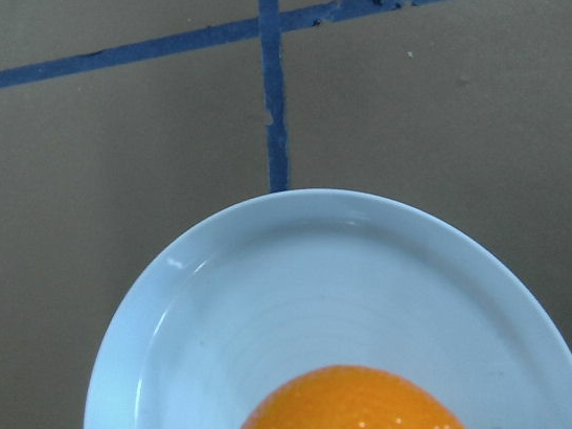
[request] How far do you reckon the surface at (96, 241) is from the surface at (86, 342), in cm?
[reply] ~4.8 centimeters.
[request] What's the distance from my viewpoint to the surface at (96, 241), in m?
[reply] ~0.237 meters.
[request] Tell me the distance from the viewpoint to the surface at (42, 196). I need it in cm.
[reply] ~24.9 centimeters.
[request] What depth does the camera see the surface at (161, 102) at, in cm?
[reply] ~23.5 centimeters.
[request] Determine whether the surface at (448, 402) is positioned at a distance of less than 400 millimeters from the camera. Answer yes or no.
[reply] Yes.
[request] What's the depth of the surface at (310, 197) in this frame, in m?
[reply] ~0.189 meters.
